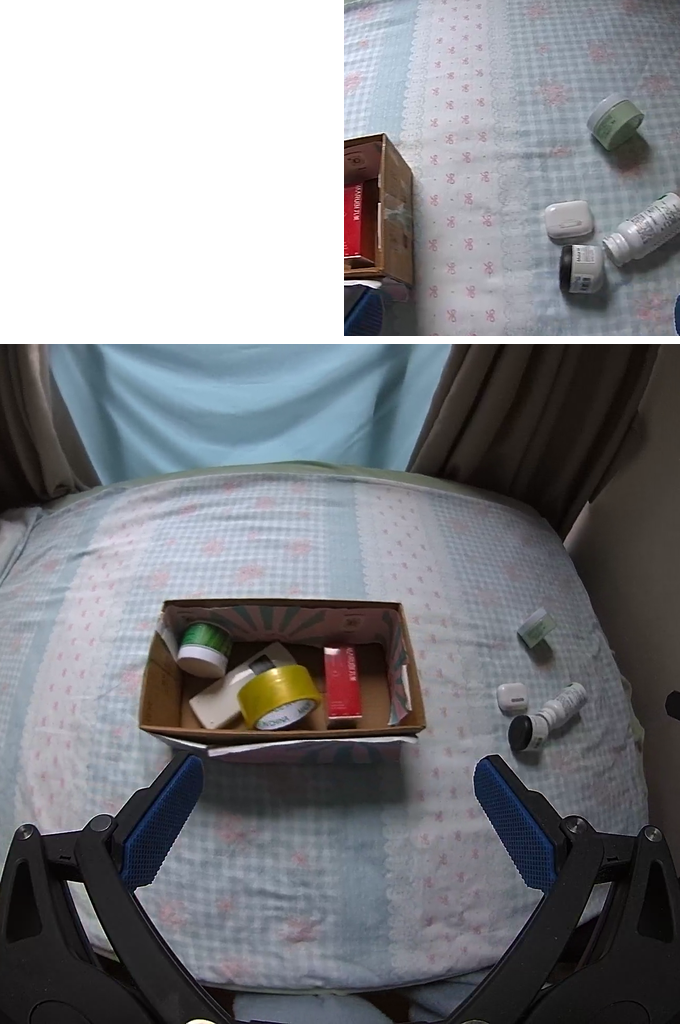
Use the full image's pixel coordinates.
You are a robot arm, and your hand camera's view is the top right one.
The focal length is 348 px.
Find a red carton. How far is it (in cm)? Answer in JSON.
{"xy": [350, 222], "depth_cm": 39.6}
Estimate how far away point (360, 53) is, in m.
0.568
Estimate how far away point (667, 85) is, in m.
0.509
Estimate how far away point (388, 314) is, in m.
0.391
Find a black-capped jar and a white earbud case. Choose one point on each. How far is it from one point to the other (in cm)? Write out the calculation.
Black-capped jar: pixel (582, 269), depth ~ 36.4 cm
White earbud case: pixel (569, 220), depth ~ 42.1 cm
Difference in the image plane ~ 5.0 cm
Depth difference = 42.1 - 36.4 = 5.7 cm
Total distance = sqrt(difference in the image plane**2 + depth difference**2) = sqrt(5.0**2 + 5.7**2) = 7.6 cm
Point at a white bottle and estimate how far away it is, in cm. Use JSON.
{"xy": [648, 228], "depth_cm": 38.3}
